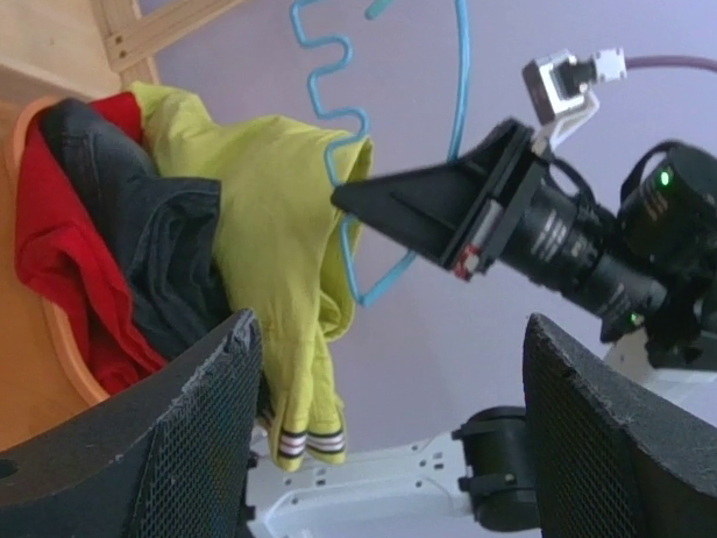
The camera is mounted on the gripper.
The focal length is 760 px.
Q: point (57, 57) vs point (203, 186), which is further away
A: point (57, 57)
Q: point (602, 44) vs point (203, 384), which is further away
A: point (602, 44)
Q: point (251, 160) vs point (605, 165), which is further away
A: point (605, 165)
